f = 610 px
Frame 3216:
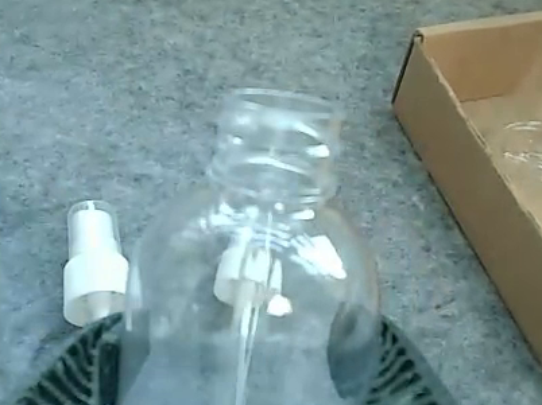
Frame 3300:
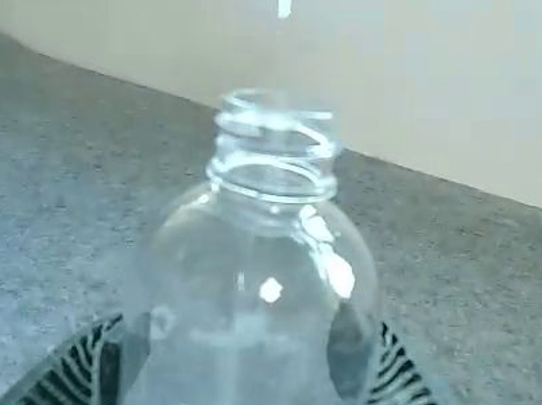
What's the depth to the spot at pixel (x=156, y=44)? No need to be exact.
approximately 580 mm
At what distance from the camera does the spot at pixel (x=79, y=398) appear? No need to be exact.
approximately 91 mm
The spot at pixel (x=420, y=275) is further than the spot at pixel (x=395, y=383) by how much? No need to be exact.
approximately 270 mm
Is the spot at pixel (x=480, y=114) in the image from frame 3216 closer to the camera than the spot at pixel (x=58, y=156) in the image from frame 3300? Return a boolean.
true
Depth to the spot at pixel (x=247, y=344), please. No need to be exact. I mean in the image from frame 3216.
approximately 101 mm
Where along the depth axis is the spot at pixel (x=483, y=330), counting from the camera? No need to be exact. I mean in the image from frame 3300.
approximately 331 mm
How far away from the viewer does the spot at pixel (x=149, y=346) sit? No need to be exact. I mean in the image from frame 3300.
approximately 99 mm
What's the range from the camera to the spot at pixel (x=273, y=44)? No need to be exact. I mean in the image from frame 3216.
approximately 302 mm
